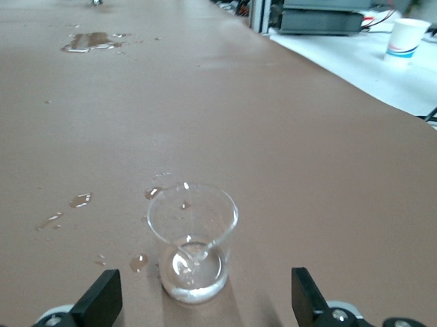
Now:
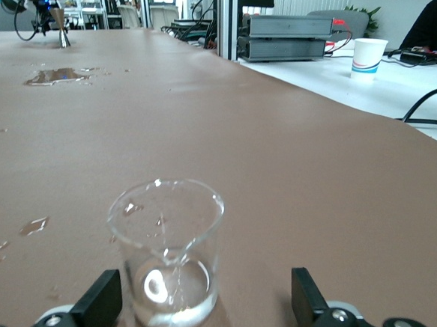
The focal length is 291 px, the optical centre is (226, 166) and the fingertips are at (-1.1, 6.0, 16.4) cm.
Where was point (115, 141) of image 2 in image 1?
[147, 121]
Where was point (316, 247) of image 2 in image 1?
[319, 244]
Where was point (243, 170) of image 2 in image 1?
[262, 162]
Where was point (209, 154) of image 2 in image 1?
[232, 143]
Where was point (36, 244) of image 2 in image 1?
[83, 216]
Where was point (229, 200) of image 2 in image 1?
[247, 193]
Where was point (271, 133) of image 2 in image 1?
[292, 124]
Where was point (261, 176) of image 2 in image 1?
[278, 170]
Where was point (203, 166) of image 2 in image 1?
[226, 155]
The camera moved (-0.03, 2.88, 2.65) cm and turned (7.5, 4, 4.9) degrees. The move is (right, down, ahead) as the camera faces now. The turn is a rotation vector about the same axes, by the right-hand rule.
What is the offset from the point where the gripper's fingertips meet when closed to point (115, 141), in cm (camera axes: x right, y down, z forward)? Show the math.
In image 1: (147, 121)
Lens distortion: small
Corrected for the turn = (147, 121) rotated by (-7.5, -4, -4.9) degrees = (124, 167)
Parallax in y = 167 - 141 = 26 px
Pixels from centre = 167 - 166 = 1 px
Depth = (focal length * move down - pixels from centre * move ahead) / parallax = (291 * 2.88 - 1 * 2.65) / 26 = (838.08 - 2.65) / 26 = 835.43 / 26 = 32.1 cm
Right of the camera = (x - centre x) * depth / focal length = (115 - 226) * 32.1 / 291 = -12.2 cm
Down from the camera = (y - centre y) * depth / focal length = (141 - 166) * 32.1 / 291 = -2.8 cm
Offset = (right, down, depth) - fingertips = (-12.2, -2.8, 32.1) - (-1.1, 6.0, 16.4) = (-11.1, -8.8, 15.7) cm
Between the fingers? no
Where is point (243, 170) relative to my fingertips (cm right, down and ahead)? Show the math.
In image 1: (262, 162)
Lens distortion: small
Corrected for the turn = (262, 162) rotated by (-7.5, -4, -4.9) degrees = (243, 198)
Parallax in y = 198 - 170 = 28 px
Pixels from centre = 198 - 166 = 32 px
Depth = (focal length * move down - pixels from centre * move ahead) / parallax = (291 * 2.88 - 32 * 2.65) / 28 = (838.08 - 84.8) / 28 = 753.28 / 28 = 26.9 cm
Right of the camera = (x - centre x) * depth / focal length = (243 - 226) * 26.9 / 291 = 1.6 cm
Down from the camera = (y - centre y) * depth / focal length = (170 - 166) * 26.9 / 291 = 0.4 cm
Offset = (right, down, depth) - fingertips = (1.6, 0.4, 26.9) - (-1.1, 6.0, 16.4) = (2.7, -5.6, 10.5) cm
Between the fingers? no
